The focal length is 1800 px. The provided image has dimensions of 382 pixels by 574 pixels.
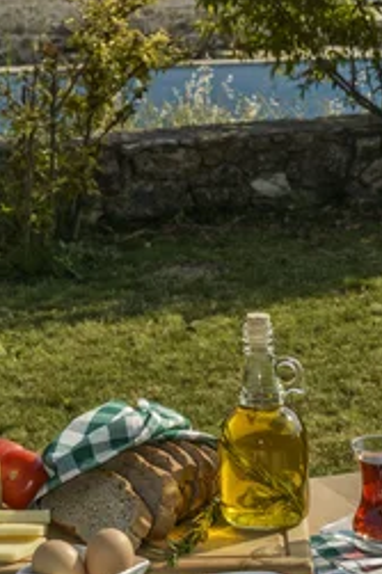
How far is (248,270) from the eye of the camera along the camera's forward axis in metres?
7.46

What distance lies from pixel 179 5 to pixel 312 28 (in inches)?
471

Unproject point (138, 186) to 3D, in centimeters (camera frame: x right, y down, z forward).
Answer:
(-24, -46, 828)

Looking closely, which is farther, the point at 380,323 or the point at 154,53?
the point at 154,53

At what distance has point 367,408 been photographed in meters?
5.52

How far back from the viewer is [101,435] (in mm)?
2514

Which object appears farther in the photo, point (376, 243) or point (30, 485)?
point (376, 243)

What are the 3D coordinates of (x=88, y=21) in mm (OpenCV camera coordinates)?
(-441, -1139, 7686)

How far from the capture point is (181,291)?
711 cm

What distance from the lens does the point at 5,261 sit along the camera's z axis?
24.5 feet

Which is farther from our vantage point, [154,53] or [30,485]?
[154,53]

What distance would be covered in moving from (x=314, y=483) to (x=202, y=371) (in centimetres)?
305

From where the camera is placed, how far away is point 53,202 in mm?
7650

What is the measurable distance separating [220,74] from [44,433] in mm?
8984

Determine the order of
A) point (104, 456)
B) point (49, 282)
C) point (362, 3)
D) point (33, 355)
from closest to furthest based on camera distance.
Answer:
point (104, 456) → point (33, 355) → point (49, 282) → point (362, 3)

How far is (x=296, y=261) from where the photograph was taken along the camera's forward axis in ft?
25.0

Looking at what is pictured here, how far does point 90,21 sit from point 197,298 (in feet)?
4.66

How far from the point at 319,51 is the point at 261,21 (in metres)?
0.32

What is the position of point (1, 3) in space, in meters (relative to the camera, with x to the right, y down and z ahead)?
(-2.14, -3.19, 20.12)

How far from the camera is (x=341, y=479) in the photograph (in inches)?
115

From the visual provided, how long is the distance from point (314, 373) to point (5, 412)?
41.0 inches

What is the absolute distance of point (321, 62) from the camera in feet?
29.6

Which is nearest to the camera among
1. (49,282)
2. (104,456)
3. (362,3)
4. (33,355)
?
(104,456)
